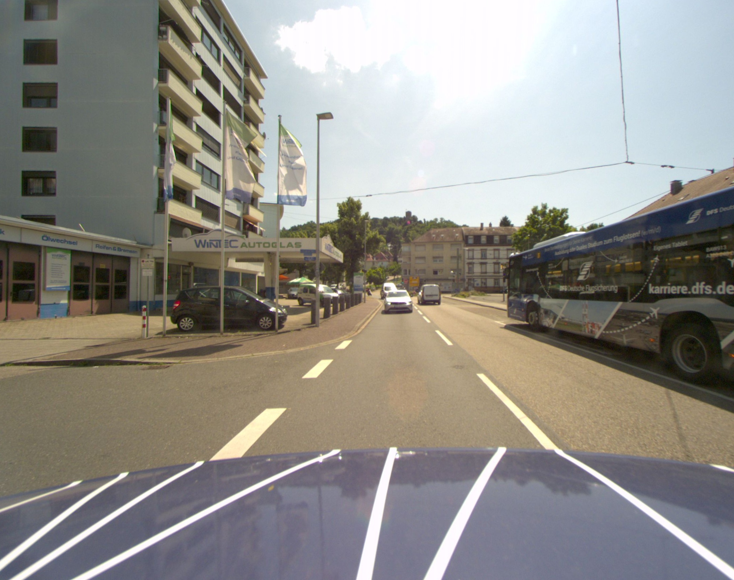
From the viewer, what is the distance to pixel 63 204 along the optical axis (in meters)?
20.8

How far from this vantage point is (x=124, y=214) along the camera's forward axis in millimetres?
20473

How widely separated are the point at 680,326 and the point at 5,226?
20.8 meters

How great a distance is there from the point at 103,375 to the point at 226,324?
4.53 meters

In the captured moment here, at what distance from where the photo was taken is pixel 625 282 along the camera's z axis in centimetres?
924

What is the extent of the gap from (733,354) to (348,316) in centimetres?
1531

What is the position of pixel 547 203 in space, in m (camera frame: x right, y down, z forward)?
(23.62, -11.17, 39.67)

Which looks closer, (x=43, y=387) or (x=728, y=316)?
(x=728, y=316)

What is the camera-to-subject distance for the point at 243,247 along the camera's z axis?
19777mm

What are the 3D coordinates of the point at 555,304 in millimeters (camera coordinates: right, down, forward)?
(5486, 430, 8829)

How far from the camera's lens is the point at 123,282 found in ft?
66.9

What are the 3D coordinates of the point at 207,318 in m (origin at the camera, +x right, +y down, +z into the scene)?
(-5.41, 0.98, 11.64)

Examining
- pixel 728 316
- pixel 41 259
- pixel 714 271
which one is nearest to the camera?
pixel 728 316

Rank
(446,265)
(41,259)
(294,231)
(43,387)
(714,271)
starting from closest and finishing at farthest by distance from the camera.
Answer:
(714,271), (43,387), (41,259), (294,231), (446,265)

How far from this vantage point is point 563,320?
839 cm

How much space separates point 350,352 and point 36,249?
1532cm

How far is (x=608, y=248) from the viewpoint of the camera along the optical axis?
6492mm

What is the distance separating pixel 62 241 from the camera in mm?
15791

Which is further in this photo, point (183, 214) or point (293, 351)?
point (183, 214)

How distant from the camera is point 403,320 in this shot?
16.0 meters

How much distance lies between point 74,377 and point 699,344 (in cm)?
1134

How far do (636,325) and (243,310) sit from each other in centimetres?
1120

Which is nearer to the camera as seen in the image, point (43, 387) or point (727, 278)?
point (727, 278)
